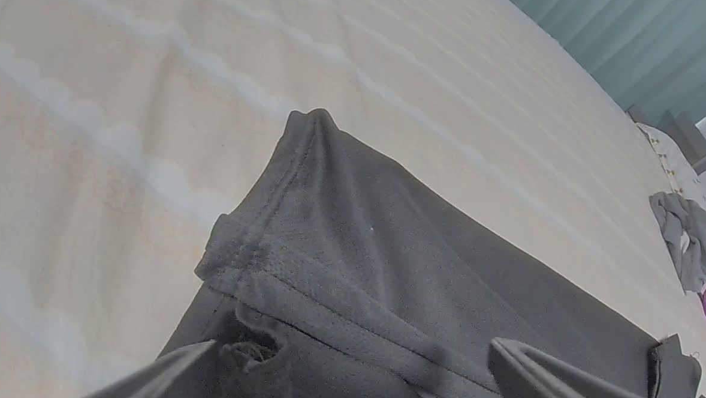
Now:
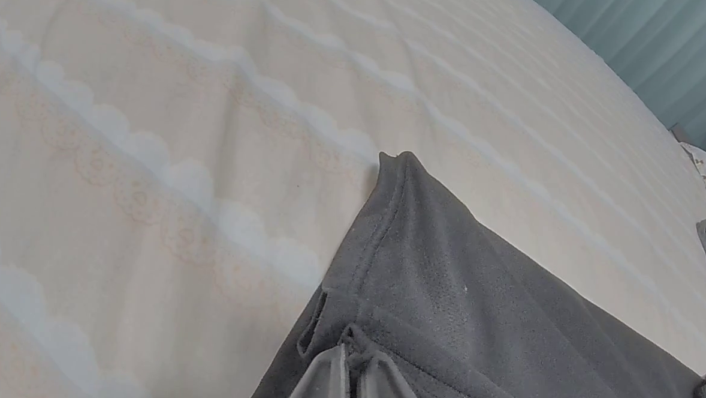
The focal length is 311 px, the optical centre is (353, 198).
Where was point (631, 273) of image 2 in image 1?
[573, 234]
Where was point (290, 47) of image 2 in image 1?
[225, 22]
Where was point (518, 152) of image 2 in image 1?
[452, 118]
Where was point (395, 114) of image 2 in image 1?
[325, 81]
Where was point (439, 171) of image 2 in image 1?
[365, 132]
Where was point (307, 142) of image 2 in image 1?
[234, 106]
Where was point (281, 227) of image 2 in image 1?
[205, 180]
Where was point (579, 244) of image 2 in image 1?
[514, 204]
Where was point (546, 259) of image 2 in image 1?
[477, 216]
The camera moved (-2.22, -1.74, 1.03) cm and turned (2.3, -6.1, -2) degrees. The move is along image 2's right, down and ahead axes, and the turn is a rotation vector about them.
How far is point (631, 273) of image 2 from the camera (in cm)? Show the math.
Same point in image 1: (573, 234)
Lens distortion: too large to triangulate
Depth by eye ~ 23.0 cm
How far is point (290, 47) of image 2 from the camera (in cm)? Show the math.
Same point in image 1: (225, 22)
Lens distortion: too large to triangulate
Depth by eye ~ 19.7 cm
